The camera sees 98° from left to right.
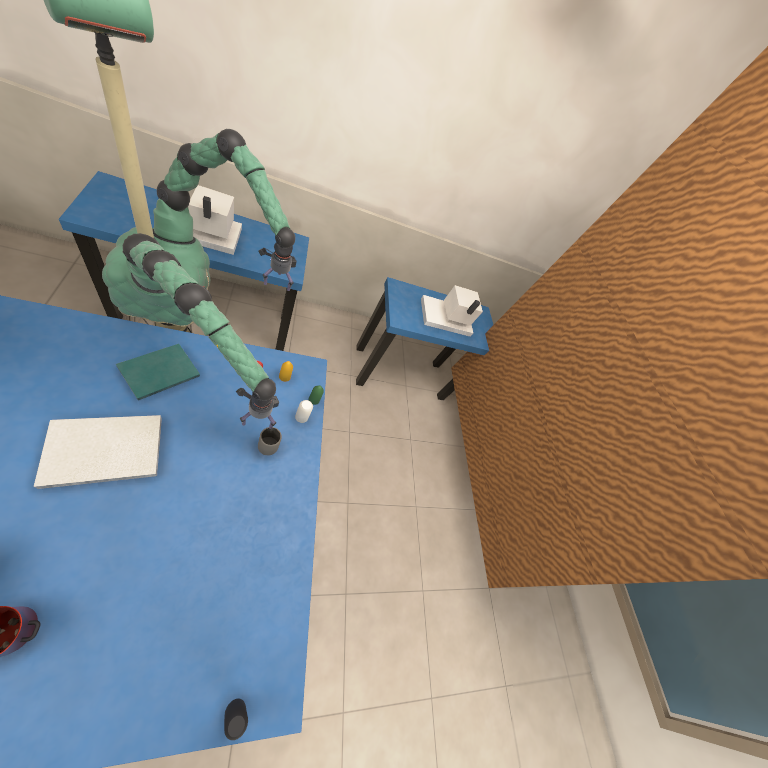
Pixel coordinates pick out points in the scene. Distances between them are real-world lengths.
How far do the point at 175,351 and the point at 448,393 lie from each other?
79.66 inches

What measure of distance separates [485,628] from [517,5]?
10.992ft

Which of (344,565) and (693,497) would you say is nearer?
(693,497)

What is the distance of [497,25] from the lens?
5.249ft

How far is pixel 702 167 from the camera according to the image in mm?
1262

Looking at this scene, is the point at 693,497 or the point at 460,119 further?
the point at 460,119

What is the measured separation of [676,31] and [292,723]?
3323 millimetres

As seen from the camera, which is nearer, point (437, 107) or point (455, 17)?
point (455, 17)

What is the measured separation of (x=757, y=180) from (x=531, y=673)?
2.67 metres

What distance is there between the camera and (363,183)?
2199 millimetres

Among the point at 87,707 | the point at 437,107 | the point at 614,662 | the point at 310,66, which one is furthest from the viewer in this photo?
the point at 614,662

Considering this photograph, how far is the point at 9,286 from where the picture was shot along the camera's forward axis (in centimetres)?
206.3

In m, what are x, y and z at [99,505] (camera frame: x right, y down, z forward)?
(-0.943, 0.403, 1.102)

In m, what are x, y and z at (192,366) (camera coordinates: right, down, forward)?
(-0.828, -0.076, 1.437)

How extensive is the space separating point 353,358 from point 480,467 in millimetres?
1324

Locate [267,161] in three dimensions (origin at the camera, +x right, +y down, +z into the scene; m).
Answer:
(-0.725, -1.385, 2.068)

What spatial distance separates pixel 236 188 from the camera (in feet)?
6.87

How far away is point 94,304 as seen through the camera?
220.5 cm

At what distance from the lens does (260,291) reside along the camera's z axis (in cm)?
278.4

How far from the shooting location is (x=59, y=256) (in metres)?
2.28

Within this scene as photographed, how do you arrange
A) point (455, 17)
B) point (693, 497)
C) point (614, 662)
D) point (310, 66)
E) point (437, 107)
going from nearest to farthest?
point (693, 497)
point (455, 17)
point (310, 66)
point (437, 107)
point (614, 662)

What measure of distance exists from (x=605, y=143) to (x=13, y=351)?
10.383ft

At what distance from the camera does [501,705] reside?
1.92m
